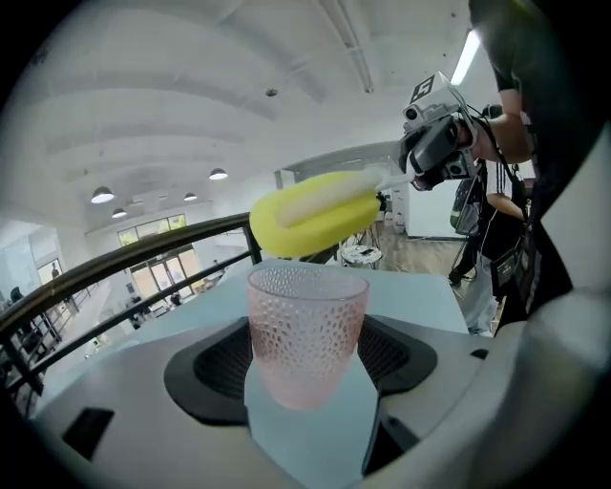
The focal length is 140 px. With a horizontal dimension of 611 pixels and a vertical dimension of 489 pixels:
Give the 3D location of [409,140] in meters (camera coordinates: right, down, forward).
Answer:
(0.148, -0.148, 0.151)

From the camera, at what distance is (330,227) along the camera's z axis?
78 millimetres

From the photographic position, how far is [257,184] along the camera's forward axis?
14.704 feet

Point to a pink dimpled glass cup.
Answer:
(306, 329)

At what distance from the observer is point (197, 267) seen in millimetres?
5608

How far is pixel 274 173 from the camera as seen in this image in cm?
410.1

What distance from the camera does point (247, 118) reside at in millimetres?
2917

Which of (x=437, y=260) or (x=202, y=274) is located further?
(x=437, y=260)

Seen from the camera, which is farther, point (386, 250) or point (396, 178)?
point (386, 250)

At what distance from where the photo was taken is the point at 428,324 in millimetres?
241

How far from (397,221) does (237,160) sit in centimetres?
554.2

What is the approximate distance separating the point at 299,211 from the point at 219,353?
78 millimetres

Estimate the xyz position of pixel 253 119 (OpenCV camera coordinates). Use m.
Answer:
(-1.375, -3.371, 3.026)

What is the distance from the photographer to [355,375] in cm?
18.4

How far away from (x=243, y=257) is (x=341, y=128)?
3.578 metres

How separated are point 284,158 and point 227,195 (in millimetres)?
3009

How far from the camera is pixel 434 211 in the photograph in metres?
2.526

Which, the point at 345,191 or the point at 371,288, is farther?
the point at 371,288
